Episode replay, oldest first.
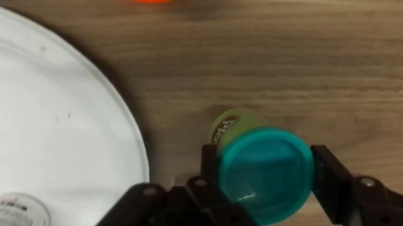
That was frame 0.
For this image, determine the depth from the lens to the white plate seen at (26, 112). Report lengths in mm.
212 mm
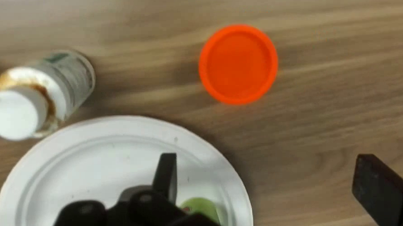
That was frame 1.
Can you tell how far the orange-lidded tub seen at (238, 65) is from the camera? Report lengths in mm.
216 mm
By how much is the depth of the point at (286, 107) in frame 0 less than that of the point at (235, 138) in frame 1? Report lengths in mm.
61 mm
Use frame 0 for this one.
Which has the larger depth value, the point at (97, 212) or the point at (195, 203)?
the point at (97, 212)
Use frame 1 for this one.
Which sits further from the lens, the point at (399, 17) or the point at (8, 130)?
the point at (399, 17)
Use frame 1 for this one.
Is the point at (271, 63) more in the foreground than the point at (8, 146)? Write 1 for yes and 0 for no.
1
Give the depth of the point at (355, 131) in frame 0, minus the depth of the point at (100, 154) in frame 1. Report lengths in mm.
-40 mm
